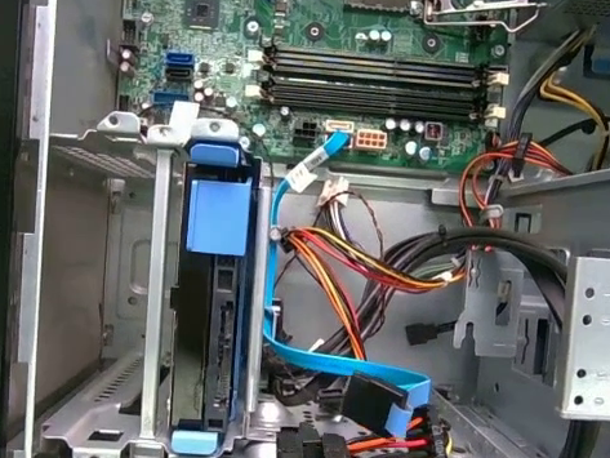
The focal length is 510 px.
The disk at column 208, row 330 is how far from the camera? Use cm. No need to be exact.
Depth: 19 cm.
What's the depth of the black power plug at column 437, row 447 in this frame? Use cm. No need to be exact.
It's about 17 cm away.
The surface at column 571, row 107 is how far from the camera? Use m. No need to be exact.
0.35 m from the camera.
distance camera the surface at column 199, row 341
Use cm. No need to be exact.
Somewhere near 19 cm.
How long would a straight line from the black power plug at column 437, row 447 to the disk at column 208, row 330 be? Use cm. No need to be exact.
Looks like 9 cm.
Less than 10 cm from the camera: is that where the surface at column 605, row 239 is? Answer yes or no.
No.
